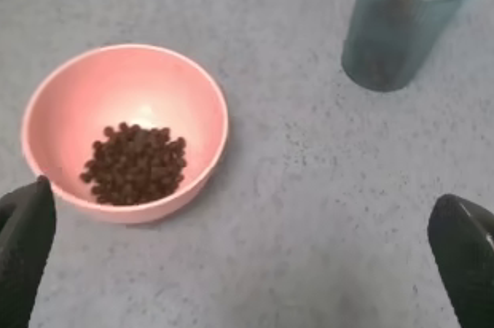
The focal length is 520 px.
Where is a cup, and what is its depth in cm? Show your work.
Pixel: (405, 10)
Edge pixels: (355, 0), (448, 22)
Apparent size = √((448 - 355)² + (22 - 0)²) = 96 px
True size ≈ 7.4 cm
Distance = focal length · true size / apparent size = 520 · 7.4 / 96 = 40.1 cm
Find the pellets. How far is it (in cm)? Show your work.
Pixel: (136, 164)
Edge pixels: (85, 164), (185, 164)
Apparent size = 185 - 85 = 100 px
True size ≈ 8.3 cm
Distance = focal length · true size / apparent size = 520 · 8.3 / 100 = 43.2 cm
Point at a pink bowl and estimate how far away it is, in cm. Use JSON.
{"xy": [123, 89], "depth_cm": 43.0}
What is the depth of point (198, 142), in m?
0.415
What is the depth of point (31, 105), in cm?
38.1
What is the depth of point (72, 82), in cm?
40.5
